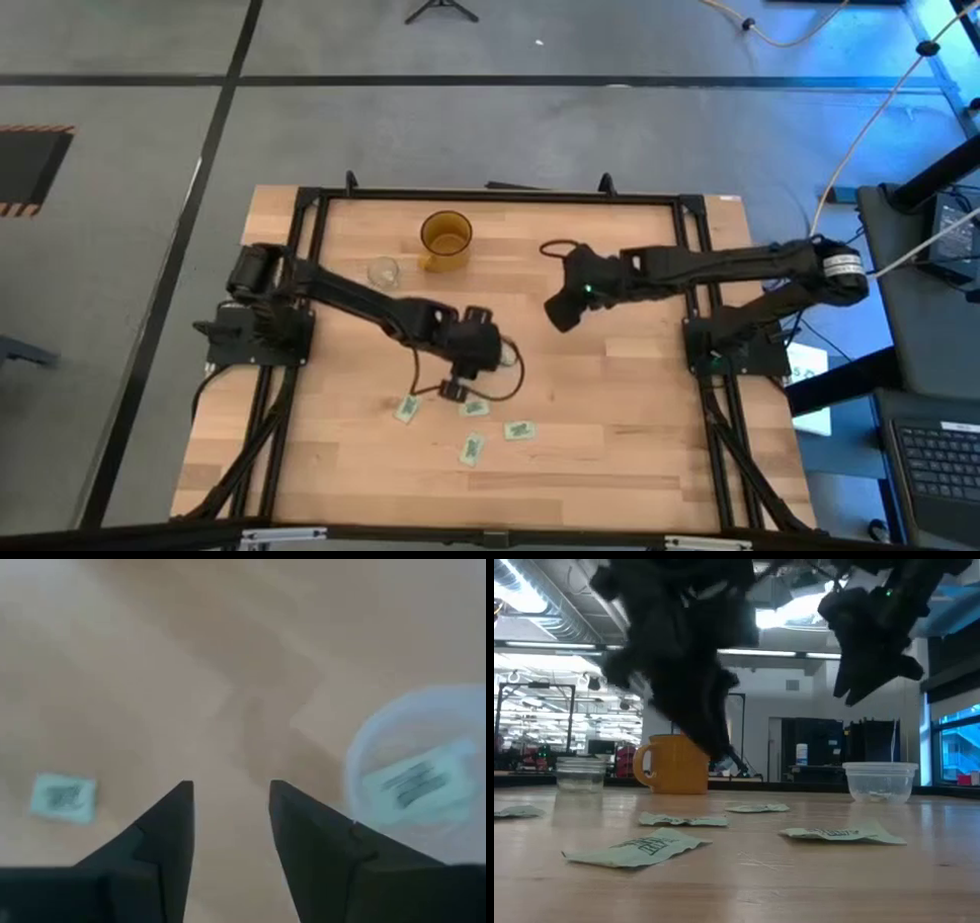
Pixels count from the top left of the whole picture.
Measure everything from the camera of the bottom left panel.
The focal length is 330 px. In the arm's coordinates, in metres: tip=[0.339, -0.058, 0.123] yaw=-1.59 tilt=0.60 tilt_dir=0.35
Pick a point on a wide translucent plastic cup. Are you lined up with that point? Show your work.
Wide translucent plastic cup: at (484, 720)
Spot straight below the gripper: (258, 802)
Gap right in the image ≈ 0.147 m
Gap up in the image ≈ 0.054 m
Image right, in the arm's axes = (cos(yaw), sin(yaw)) = (cos(-1.59), sin(-1.59)) = (-0.019, -1.000)
Image up, in the arm's axes = (-sin(yaw), cos(yaw)) = (1.000, -0.019)
Move = gap right · image right + gap up · image up = 0.147 · (-0.019, -1.000) + 0.054 · (1.000, -0.019) = (0.051, -0.148) m
Goal = tip + move = (0.339, -0.058) + (0.051, -0.148) = (0.390, -0.206) m
Length of the move = √(0.051² + (-0.148)²) = 0.157 m
Lined up (within 0.02 m)? 0.157 ≥ 0.02, so no
